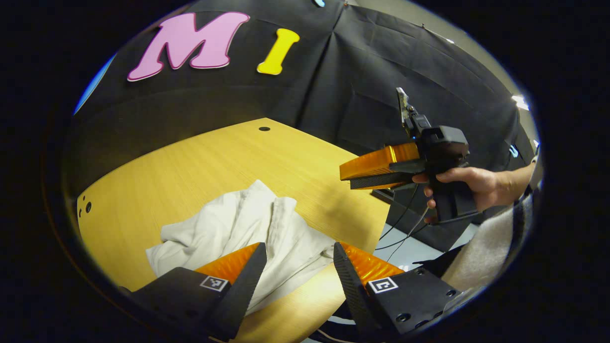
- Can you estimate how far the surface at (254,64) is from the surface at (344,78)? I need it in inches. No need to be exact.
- about 24 inches
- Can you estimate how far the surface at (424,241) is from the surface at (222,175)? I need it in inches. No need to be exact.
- about 71 inches
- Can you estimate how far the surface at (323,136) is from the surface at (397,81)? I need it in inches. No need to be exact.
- about 27 inches
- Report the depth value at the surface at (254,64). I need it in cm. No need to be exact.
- about 50 centimetres
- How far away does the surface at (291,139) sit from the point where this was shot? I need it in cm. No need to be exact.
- about 71 centimetres
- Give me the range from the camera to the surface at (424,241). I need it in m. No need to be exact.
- about 1.14 metres
